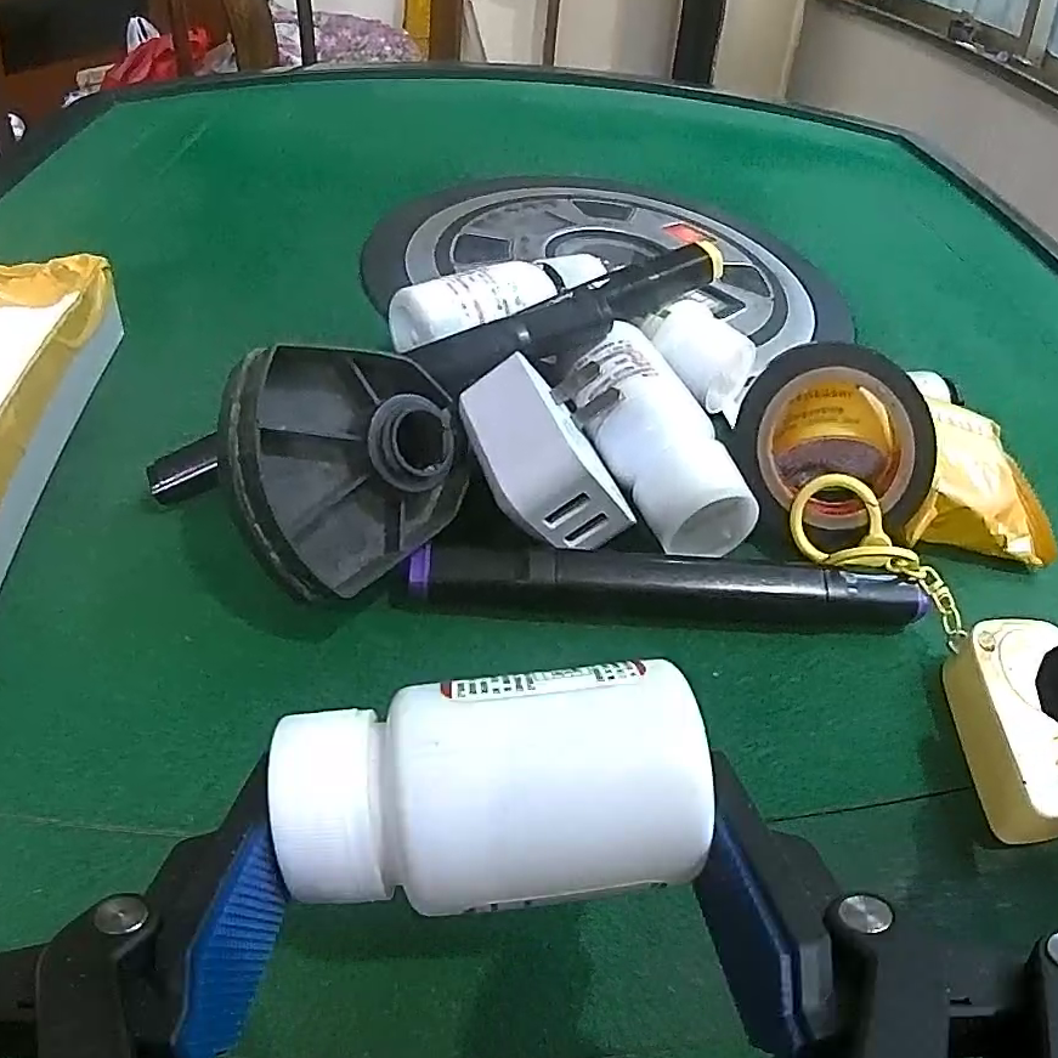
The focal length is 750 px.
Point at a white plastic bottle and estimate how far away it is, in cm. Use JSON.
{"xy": [550, 786], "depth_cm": 9.1}
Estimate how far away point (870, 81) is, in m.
1.308
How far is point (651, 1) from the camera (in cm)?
158.1
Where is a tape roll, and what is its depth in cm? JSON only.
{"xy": [827, 408], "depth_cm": 18.3}
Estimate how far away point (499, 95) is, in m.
0.495
